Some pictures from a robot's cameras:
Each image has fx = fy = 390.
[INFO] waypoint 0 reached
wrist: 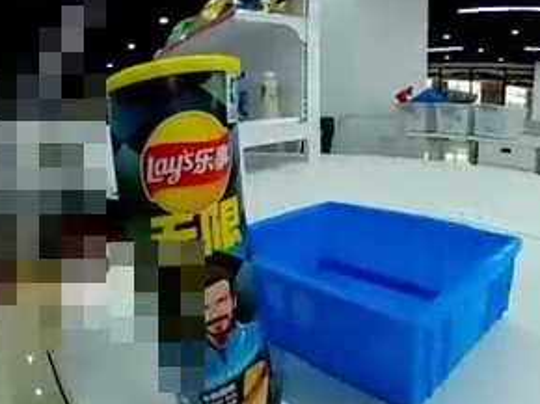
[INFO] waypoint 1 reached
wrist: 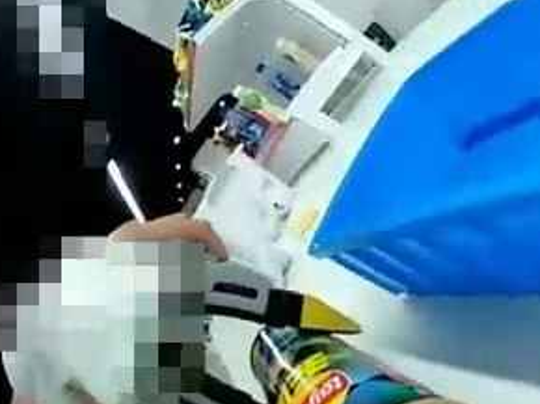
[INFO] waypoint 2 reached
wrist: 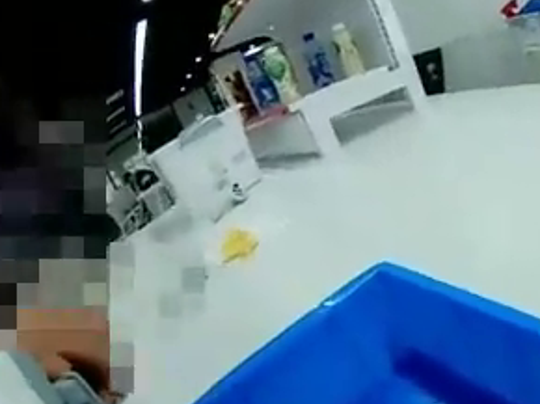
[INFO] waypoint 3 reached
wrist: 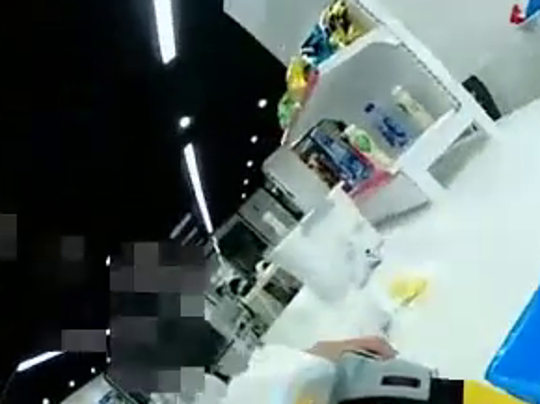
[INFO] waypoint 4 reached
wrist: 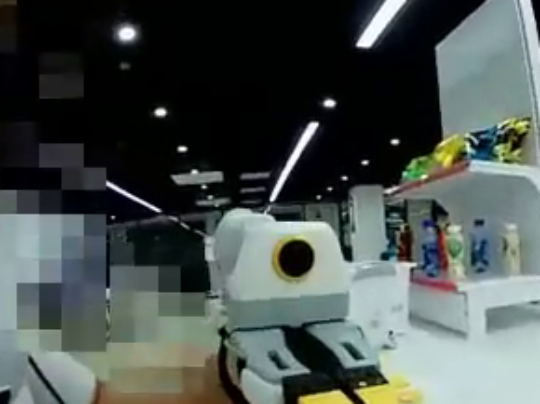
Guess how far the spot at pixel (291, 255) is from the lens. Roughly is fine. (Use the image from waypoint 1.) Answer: Its depth is about 28 inches.
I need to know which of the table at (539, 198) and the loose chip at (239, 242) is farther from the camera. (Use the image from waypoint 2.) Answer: The loose chip sits farther back.
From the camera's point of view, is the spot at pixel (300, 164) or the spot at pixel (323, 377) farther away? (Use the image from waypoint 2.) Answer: The spot at pixel (300, 164) is further.
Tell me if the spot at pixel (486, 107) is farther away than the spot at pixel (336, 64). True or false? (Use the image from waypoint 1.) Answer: false
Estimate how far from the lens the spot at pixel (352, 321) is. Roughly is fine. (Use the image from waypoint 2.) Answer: Somewhere near 9 inches.
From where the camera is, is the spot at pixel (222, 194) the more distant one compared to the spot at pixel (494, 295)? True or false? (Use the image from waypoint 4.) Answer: true
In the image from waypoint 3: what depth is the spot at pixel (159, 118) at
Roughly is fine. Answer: Roughly 158 inches.
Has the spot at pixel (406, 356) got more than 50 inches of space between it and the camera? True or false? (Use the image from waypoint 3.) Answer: false
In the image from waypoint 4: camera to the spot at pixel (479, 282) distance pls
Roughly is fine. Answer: Roughly 41 inches.
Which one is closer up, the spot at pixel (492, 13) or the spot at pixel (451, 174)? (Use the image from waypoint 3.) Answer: The spot at pixel (451, 174) is closer.
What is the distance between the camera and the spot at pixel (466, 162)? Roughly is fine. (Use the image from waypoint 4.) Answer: I'd say 42 inches.
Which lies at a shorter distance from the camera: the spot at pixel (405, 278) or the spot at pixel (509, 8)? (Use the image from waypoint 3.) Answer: Should be the spot at pixel (405, 278).
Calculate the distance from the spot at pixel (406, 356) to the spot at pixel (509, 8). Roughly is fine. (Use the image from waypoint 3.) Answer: Just about 121 inches.
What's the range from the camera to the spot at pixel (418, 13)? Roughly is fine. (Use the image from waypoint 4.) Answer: The camera is 109 inches from the spot at pixel (418, 13).
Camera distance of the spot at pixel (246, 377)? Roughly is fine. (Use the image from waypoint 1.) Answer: The spot at pixel (246, 377) sits about 22 inches away.
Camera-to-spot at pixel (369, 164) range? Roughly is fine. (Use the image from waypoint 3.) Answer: Maybe 50 inches.
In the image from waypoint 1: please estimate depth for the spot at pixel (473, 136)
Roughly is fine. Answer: Maybe 11 inches.
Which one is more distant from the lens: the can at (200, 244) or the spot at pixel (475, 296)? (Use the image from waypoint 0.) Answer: The spot at pixel (475, 296) is more distant.
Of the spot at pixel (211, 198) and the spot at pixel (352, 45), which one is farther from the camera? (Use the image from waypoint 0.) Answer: I think the spot at pixel (352, 45).
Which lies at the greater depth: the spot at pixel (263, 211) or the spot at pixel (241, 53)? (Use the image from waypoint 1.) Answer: My answer is the spot at pixel (241, 53).
